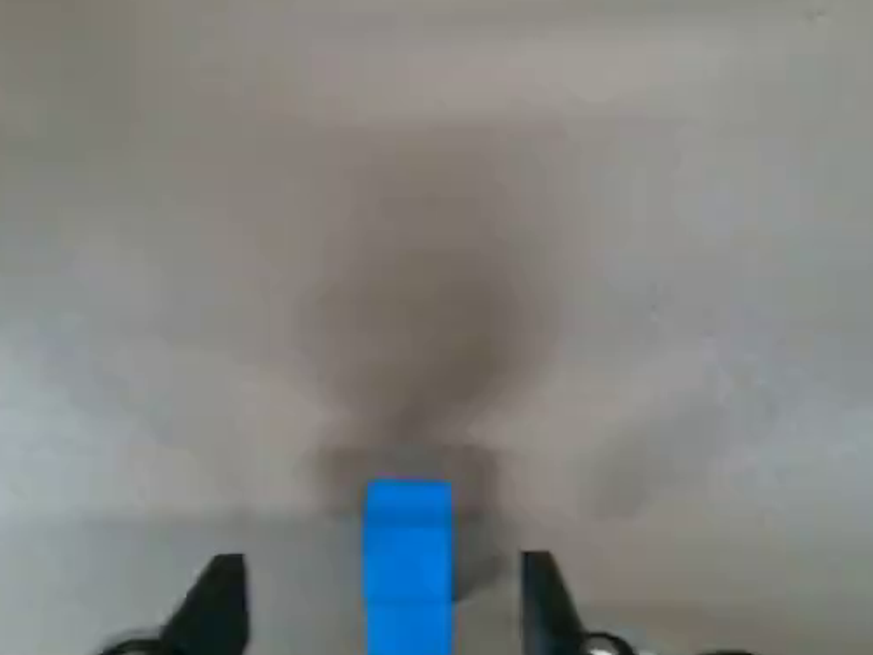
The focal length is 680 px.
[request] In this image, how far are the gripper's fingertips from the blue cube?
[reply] roughly 20 mm
